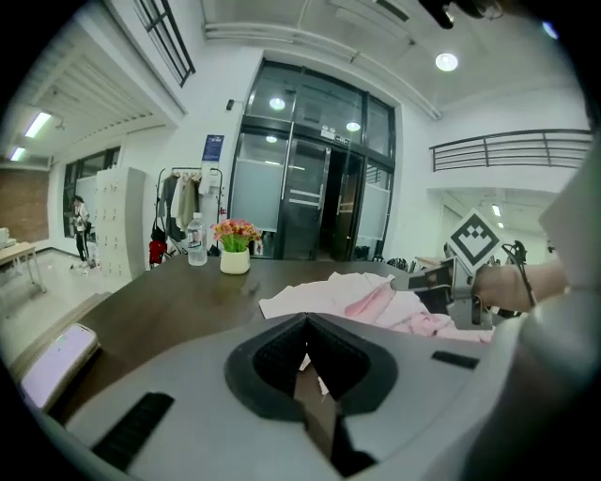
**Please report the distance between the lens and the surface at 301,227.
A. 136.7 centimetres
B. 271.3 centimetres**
B

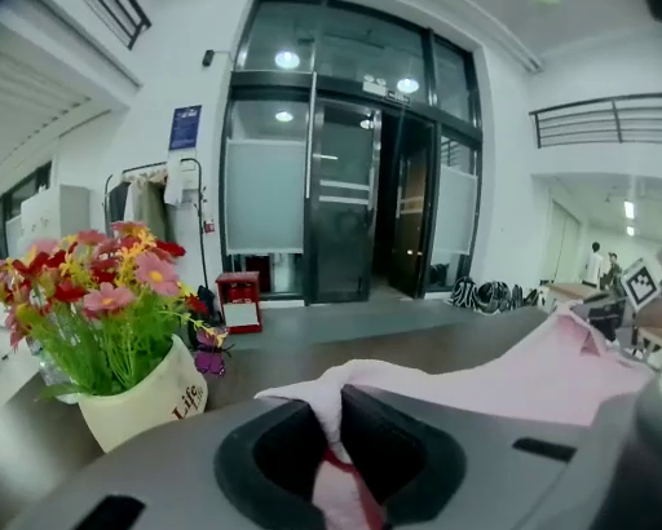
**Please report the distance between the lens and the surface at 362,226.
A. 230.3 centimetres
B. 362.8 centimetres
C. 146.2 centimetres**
A

